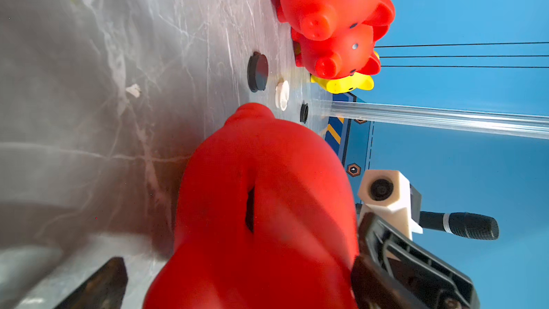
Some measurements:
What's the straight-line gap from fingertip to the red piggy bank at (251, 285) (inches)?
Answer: 0.4 inches
